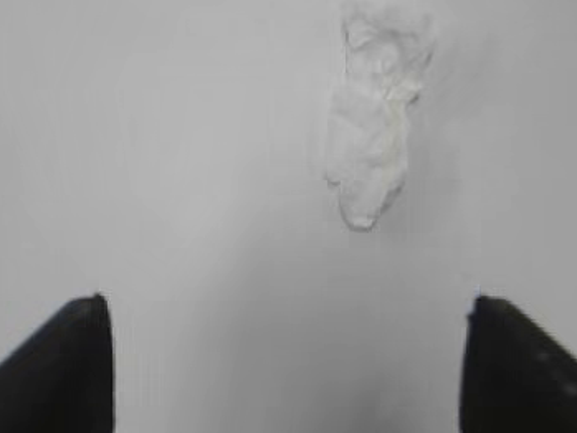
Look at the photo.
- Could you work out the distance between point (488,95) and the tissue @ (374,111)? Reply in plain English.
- The vector from point (488,95) to the tissue @ (374,111) has a length of 2.3 in.
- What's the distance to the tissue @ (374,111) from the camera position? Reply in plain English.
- The z-distance from the camera to the tissue @ (374,111) is 13.7 in.
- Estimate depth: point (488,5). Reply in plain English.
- Point (488,5) lies at roughly 14.6 in from the camera.
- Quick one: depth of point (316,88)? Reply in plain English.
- Along the camera's viewing axis, point (316,88) is 14.5 in out.
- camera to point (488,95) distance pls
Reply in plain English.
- From the lens, point (488,95) is about 14.5 in away.
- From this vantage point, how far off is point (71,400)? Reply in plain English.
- Seen from the camera, point (71,400) lies at a depth of 4.0 in.
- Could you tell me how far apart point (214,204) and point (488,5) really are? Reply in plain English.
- The real-world distance between point (214,204) and point (488,5) is approximately 6.1 in.
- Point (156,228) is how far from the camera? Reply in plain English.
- Point (156,228) sits 14.4 in from the camera.
